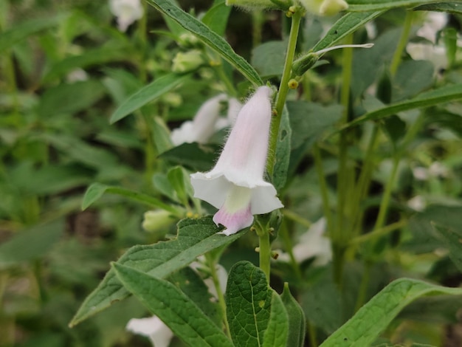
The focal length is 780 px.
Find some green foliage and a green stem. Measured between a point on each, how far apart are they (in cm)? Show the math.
Green foliage: pixel (157, 260), depth ≈ 15.9 cm
Green stem: pixel (342, 173), depth ≈ 24.1 cm
Difference across the image ≈ 5.2 cm
Depth difference = 24.1 - 15.9 = 8.2 cm
Straight-line distance = sqrt(difference across the image^2 + depth difference^2) = sqrt(5.2^2 + 8.2^2) = 9.7 cm
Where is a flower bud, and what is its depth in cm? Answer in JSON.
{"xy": [156, 220], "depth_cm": 20.6}
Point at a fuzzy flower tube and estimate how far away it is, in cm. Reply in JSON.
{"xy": [241, 169], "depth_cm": 16.1}
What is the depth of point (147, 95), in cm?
19.4
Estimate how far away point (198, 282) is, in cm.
19.2
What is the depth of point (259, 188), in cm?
15.9
